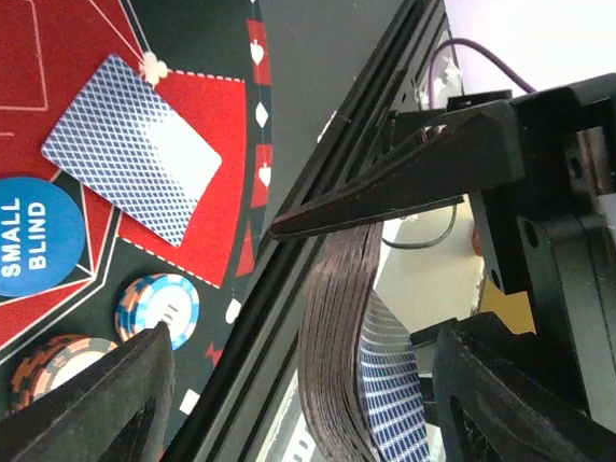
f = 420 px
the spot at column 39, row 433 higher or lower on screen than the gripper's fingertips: lower
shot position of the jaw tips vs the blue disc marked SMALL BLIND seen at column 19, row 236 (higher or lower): lower
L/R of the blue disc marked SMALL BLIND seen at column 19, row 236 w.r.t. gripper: left
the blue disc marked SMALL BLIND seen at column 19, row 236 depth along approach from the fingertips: 72mm
